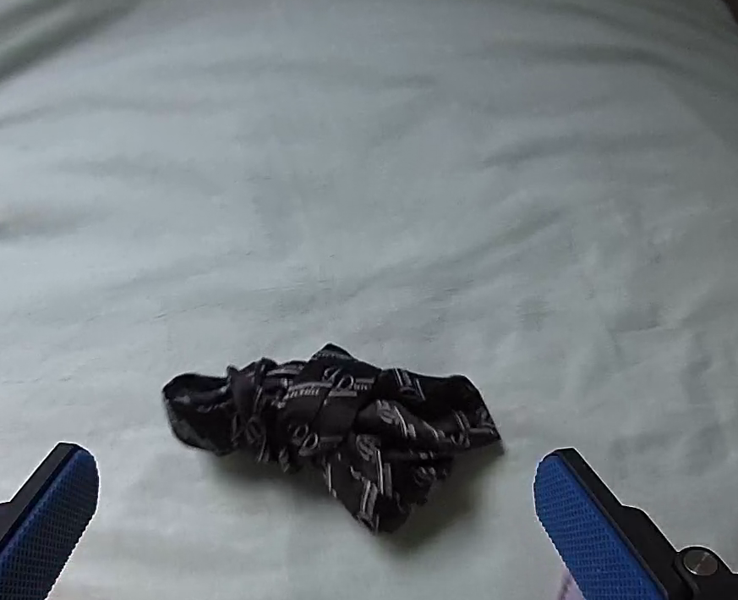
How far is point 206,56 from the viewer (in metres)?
0.285

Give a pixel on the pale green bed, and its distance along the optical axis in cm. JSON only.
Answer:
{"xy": [319, 140], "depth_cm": 26.4}

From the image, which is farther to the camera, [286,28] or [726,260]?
[286,28]

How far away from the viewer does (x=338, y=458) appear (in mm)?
195

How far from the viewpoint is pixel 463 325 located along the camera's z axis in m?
0.227

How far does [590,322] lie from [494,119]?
120 mm

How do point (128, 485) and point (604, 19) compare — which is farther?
point (604, 19)

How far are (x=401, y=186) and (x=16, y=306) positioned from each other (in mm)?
214

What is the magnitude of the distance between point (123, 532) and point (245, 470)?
0.209 ft

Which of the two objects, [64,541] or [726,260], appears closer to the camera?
[64,541]

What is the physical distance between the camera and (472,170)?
0.838ft

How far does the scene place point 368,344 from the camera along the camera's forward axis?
224 millimetres

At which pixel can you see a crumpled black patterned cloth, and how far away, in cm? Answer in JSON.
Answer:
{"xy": [331, 434], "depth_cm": 19.5}

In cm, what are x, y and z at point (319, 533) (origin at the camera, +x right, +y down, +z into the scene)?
(-1.8, 9.4, 19.5)

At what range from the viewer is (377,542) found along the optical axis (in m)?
0.194

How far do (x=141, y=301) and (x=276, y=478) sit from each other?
4.20 inches

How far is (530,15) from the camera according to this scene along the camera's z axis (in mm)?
295

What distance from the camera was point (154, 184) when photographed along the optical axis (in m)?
0.258

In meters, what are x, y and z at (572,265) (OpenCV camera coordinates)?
(0.098, -0.017, 0.236)
